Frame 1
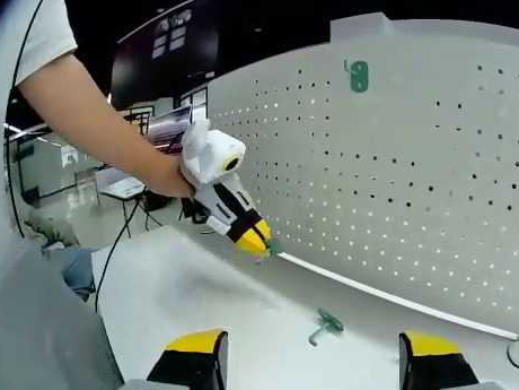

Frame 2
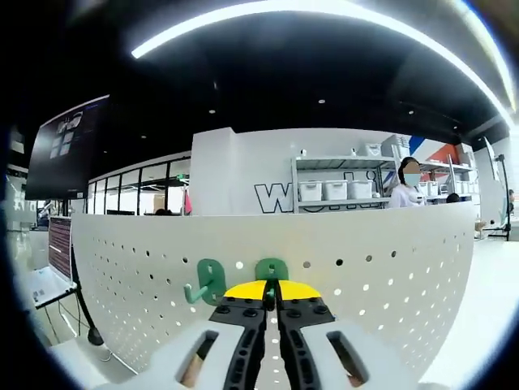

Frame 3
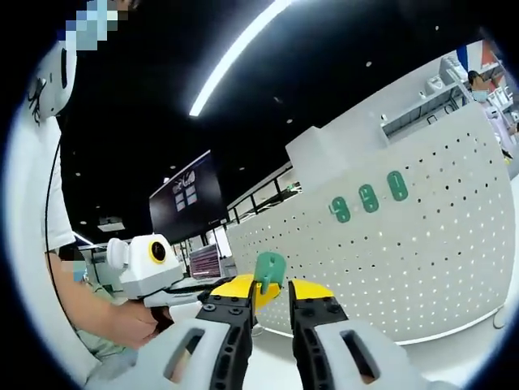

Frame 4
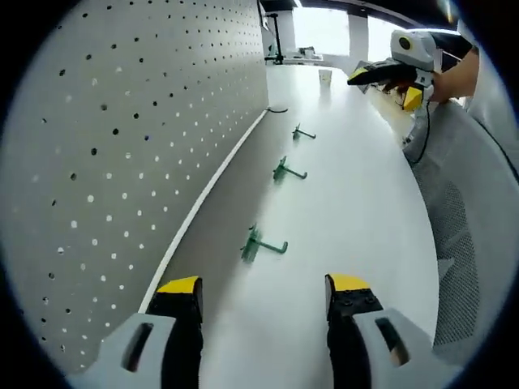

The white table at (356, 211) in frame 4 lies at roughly 20.2 cm from the camera.
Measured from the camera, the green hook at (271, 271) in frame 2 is 12.1 cm away.
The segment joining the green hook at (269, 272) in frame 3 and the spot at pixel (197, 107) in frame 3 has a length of 198.0 cm.
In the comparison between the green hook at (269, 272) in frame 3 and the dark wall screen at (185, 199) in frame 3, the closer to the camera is the green hook.
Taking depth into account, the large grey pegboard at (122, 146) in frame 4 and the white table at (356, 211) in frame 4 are 27.1 cm apart.
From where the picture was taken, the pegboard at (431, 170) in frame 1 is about 22.5 cm away.
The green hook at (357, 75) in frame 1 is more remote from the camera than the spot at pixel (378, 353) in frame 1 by 6.5 cm.
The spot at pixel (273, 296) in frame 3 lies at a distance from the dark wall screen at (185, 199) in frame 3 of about 79.2 cm.
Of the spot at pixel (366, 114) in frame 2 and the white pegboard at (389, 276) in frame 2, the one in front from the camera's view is the white pegboard at (389, 276) in frame 2.
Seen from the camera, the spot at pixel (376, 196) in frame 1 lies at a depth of 28.8 cm.
